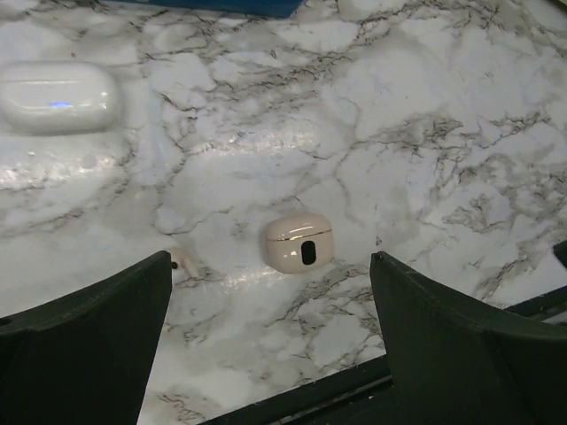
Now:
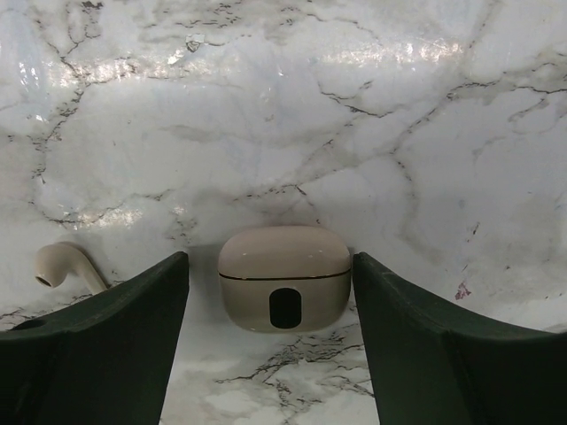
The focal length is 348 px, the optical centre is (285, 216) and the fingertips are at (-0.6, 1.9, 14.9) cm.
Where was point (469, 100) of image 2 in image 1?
[359, 149]
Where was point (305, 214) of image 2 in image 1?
[300, 210]
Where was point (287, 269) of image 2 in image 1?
[306, 231]
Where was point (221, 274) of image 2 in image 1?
[273, 240]
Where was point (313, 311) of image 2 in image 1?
[321, 252]
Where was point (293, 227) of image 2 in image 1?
[298, 216]
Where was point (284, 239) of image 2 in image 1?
[299, 219]
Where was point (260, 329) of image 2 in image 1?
[294, 272]
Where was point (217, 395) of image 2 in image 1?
[266, 336]
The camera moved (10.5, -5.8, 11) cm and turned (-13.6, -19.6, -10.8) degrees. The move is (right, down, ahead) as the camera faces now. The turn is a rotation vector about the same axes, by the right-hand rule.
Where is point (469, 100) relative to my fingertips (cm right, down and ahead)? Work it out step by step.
Match in image 1: (359, 149)
Lens distortion: small
Without the rotation = (359, 149) rotated by (13.6, 19.6, 10.8) degrees = (536, 70)
Disparity in x = 536 - 469 = 67 px
Pixels from centre = 536 - 285 = 251 px
Depth = (focal length * move right - pixels from centre * move ahead) / disparity = (348 * 10.5 - 251 * 11) / 67 = (3654 - 2761) / 67 = 893 / 67 = 13.3 cm
Right of the camera = (x - centre x) * depth / focal length = (469 - 285) * 13.3 / 348 = 7.0 cm
Down from the camera = (y - centre y) * depth / focal length = (100 - 216) * 13.3 / 348 = -4.4 cm
From the fingertips = (right, down, depth) - fingertips = (7.0, -4.4, 13.3) - (-0.6, 1.9, 14.9) = (7.6, -6.3, -1.6) cm
Between the fingers? no
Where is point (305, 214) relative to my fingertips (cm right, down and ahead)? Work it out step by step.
Match in image 1: (300, 210)
Lens distortion: small
Without the rotation = (300, 210) rotated by (13.6, 19.6, 10.8) degrees = (438, 137)
Disparity in x = 438 - 305 = 133 px
Pixels from centre = 438 - 285 = 153 px
Depth = (focal length * move right - pixels from centre * move ahead) / disparity = (348 * 10.5 - 153 * 11) / 133 = (3654 - 1683) / 133 = 1971 / 133 = 14.8 cm
Right of the camera = (x - centre x) * depth / focal length = (305 - 285) * 14.8 / 348 = 0.9 cm
Down from the camera = (y - centre y) * depth / focal length = (214 - 216) * 14.8 / 348 = -0.1 cm
From the fingertips = (right, down, depth) - fingertips = (0.9, -0.1, 14.8) - (-0.6, 1.9, 14.9) = (1.5, -2.0, -0.1) cm
Between the fingers? maybe
